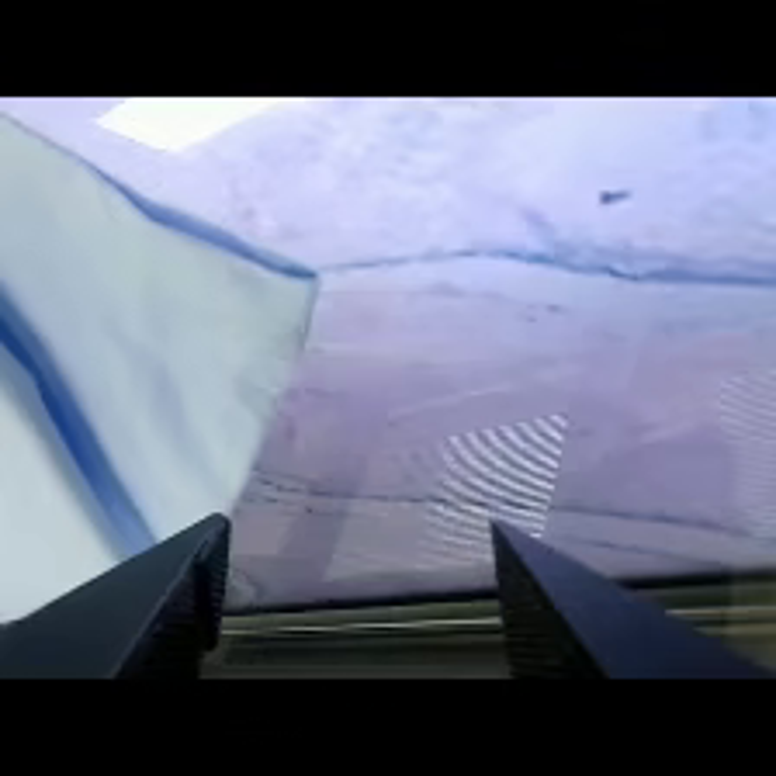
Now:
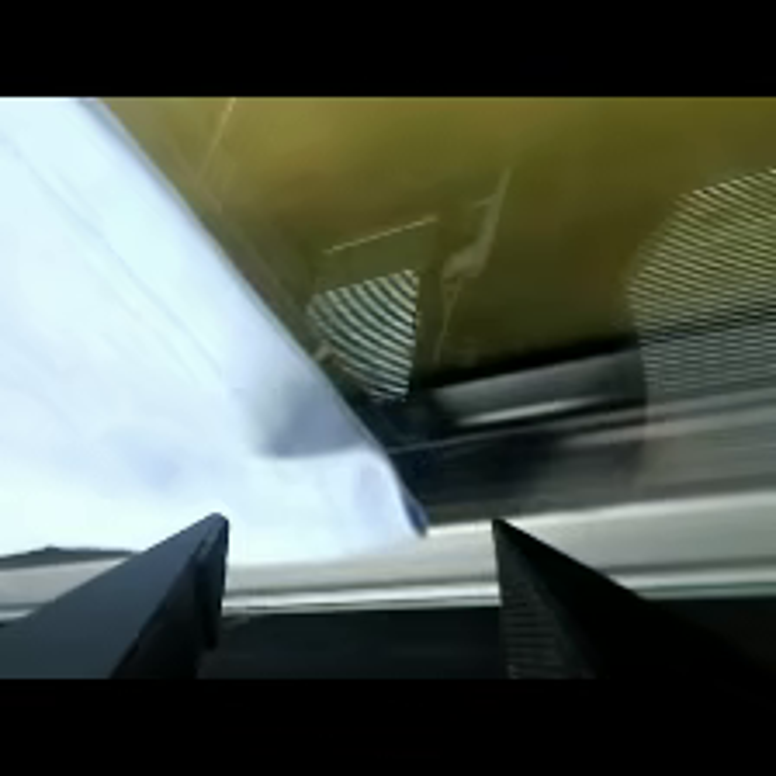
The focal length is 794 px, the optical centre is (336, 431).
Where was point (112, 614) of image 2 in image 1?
on the gripper
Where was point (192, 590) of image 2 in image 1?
on the gripper
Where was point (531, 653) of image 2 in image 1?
on the gripper
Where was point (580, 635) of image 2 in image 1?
on the gripper
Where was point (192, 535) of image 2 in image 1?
on the gripper
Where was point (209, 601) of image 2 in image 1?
on the gripper
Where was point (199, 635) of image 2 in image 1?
on the gripper
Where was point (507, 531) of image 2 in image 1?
on the gripper
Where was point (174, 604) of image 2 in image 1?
on the gripper
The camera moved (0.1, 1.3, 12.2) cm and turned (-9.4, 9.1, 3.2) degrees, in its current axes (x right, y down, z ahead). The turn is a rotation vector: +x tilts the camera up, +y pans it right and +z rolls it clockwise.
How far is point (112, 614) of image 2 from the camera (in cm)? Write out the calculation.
Same point in image 1: it moves with the camera, so can't triangulate
Depth ≈ 11.4 cm
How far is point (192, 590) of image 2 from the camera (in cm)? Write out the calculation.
Same point in image 1: it moves with the camera, so can't triangulate
Depth ≈ 14.2 cm
